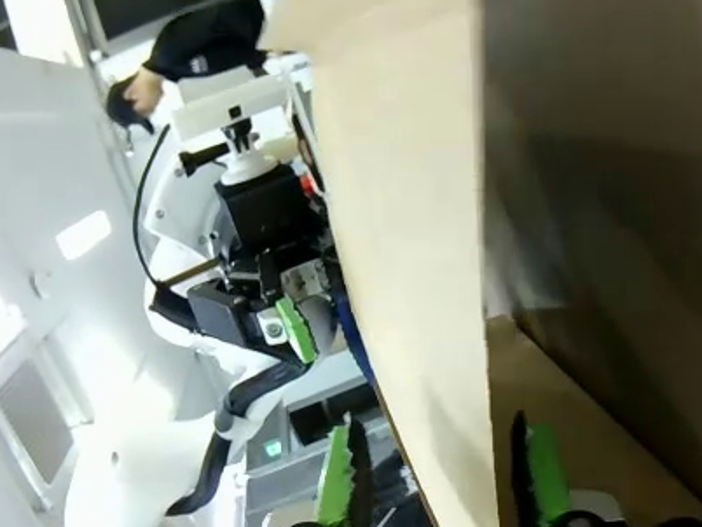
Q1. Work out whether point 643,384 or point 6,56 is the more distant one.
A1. point 6,56

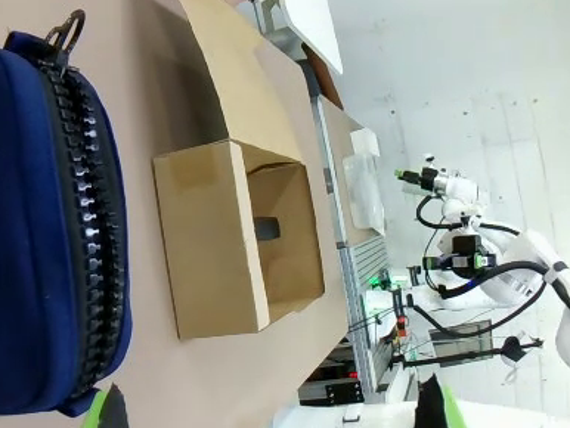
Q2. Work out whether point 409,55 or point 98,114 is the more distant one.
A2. point 409,55

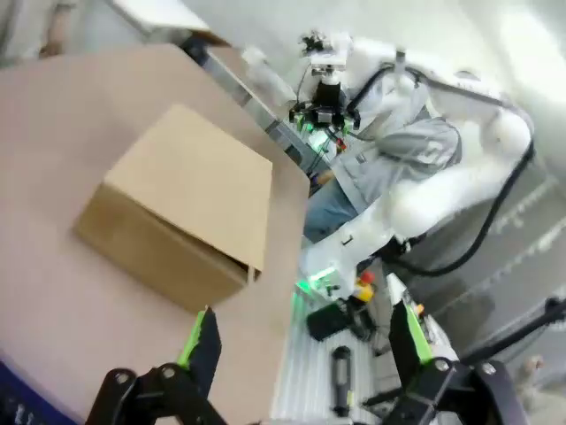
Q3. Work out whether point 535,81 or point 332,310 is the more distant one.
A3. point 535,81

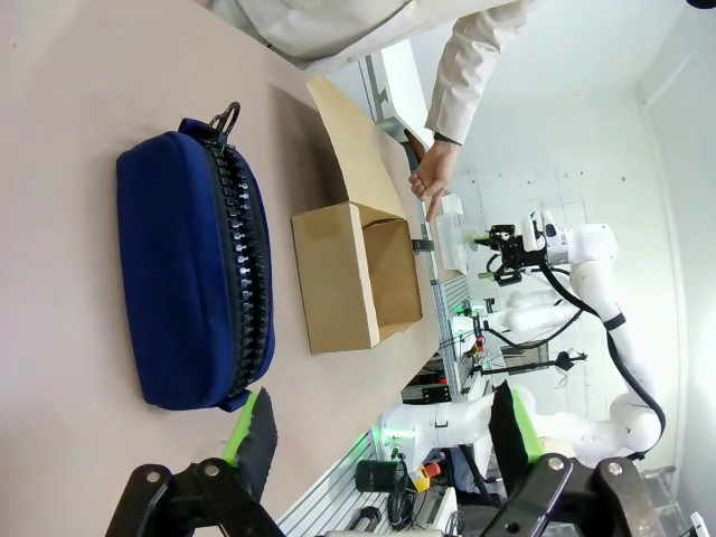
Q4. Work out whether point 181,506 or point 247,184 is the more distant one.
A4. point 247,184

